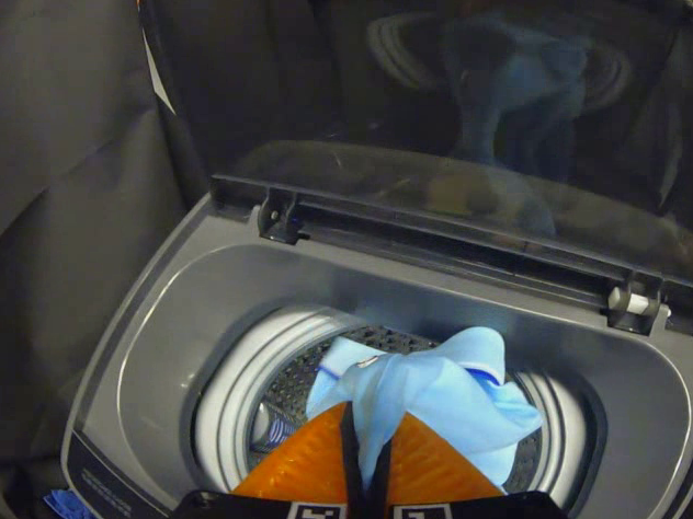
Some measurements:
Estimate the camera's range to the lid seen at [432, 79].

about 14.8 cm

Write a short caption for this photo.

An orange-fingered gripper holds a pale blue cloth at the opening of a top-loading washer.

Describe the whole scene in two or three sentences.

A gripper with orange fingers holds a light blue cloth over the open drum of a grey top-loading washing machine. The machine's dark, see-through lid is raised and shows a faint reflection of the cloth. Dark fabric-like material fills the background on the left.

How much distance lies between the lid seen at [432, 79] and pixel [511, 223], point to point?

about 10.7 cm

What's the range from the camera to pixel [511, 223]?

about 19.4 cm

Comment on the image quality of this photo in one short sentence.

The picture is somewhat soft and grainy, with fairly dim lighting in the background.

